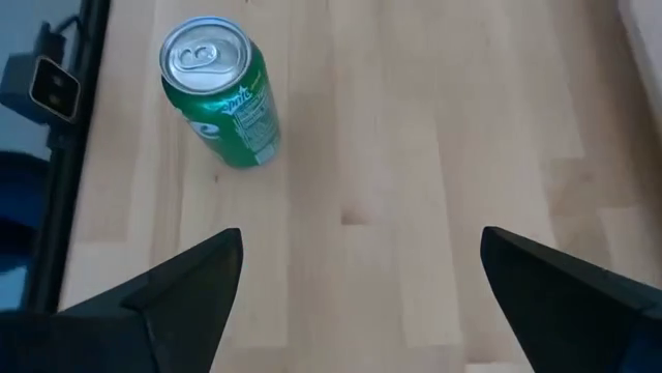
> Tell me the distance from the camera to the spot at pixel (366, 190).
30.2 centimeters
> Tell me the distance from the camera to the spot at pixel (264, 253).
28.7 centimeters
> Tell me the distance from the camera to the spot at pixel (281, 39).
34.2 centimeters
